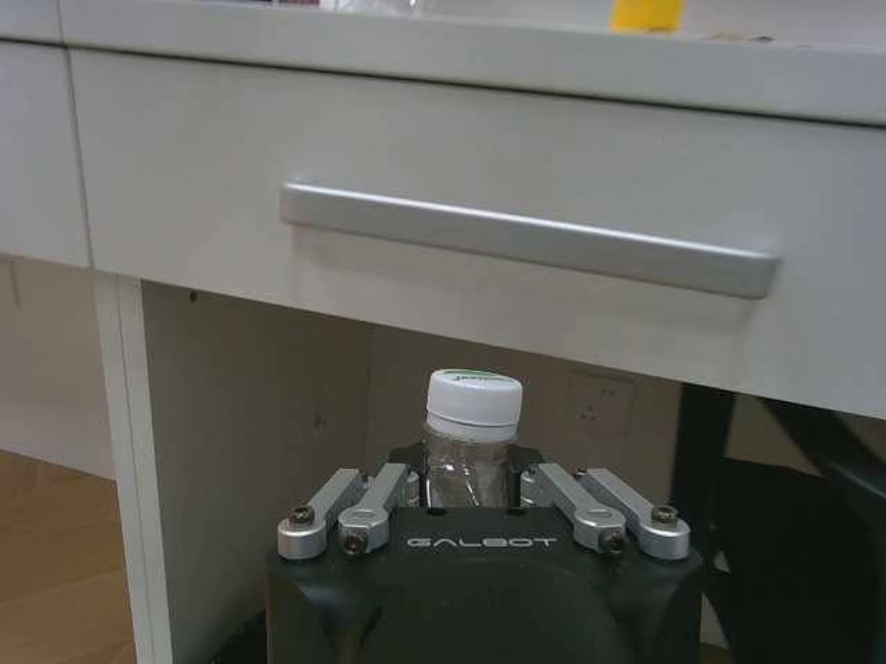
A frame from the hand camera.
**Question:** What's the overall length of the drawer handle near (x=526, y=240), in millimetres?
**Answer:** Probably 222 mm.

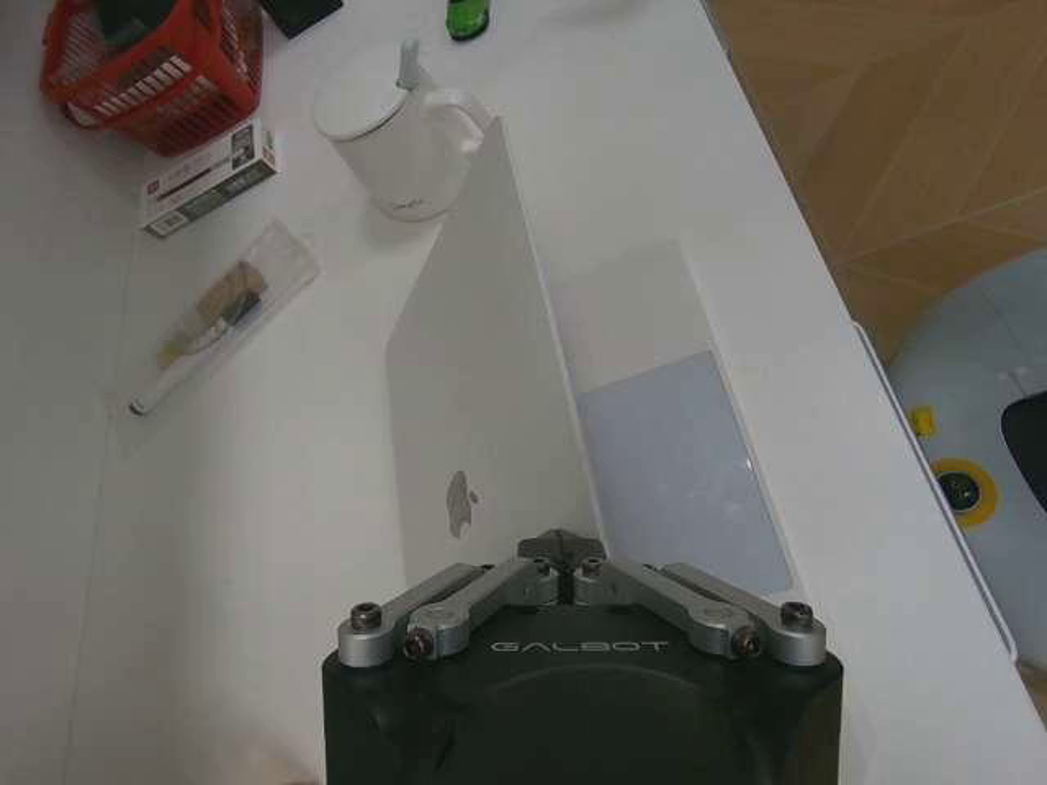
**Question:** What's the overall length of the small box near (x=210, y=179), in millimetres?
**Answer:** Probably 151 mm.

